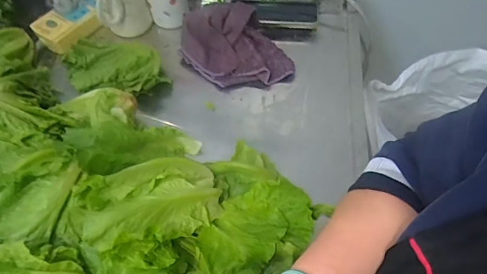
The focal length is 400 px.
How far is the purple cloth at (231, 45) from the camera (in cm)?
64.8
